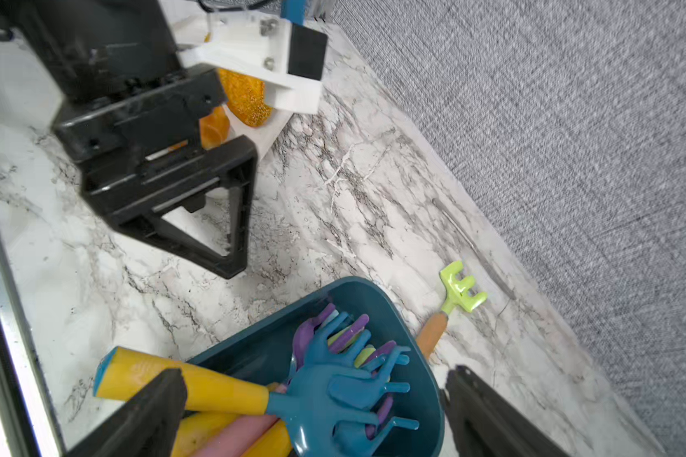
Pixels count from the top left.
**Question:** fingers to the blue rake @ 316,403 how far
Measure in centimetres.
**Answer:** Around 15cm to the blue rake @ 316,403.

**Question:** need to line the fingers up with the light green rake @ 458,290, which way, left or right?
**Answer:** Easy: right.

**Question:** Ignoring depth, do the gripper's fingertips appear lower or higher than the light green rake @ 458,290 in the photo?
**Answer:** The gripper's fingertips are lower in the photo.

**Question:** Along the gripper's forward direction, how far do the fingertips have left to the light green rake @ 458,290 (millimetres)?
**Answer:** Around 292mm forward.

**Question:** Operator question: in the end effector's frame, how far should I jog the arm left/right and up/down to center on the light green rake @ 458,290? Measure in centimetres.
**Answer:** It's 22cm right and 19cm down in the gripper's frame.

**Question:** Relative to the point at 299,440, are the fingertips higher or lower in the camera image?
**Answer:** In the camera image, the fingertips appear higher than the point at 299,440.

